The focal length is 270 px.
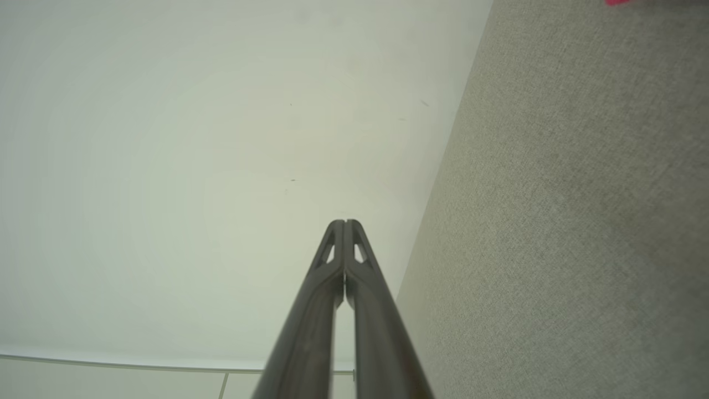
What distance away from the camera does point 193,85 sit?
46.7 centimetres

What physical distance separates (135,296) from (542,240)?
107.6 cm

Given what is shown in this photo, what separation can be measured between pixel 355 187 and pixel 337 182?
4.0 cm

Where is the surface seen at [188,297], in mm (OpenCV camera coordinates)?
(-500, 300, 823)

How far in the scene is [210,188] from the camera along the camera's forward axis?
0.59 m

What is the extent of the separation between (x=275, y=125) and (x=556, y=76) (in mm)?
432

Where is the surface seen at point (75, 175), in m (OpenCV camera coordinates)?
(-0.603, -0.052, 0.570)

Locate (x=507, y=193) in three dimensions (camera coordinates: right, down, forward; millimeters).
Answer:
(132, -5, 232)

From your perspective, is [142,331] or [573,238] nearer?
[573,238]

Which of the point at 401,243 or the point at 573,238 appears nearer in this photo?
the point at 573,238

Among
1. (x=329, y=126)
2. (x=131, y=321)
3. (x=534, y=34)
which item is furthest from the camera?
(x=131, y=321)

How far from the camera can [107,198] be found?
2.007ft

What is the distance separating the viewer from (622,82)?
0.14 metres

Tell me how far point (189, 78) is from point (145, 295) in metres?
0.72

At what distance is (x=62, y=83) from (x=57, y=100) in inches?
1.55

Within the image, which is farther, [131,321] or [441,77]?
[131,321]

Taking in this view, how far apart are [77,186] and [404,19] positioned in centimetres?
75.7

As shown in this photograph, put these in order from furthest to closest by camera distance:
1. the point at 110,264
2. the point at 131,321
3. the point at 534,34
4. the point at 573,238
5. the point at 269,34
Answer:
the point at 131,321 → the point at 110,264 → the point at 269,34 → the point at 534,34 → the point at 573,238

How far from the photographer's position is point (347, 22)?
0.41 m

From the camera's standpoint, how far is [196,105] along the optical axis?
0.49 metres

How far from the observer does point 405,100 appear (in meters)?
0.47

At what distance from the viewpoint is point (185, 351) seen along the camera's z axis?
1.03 meters

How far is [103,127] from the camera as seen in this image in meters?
0.51
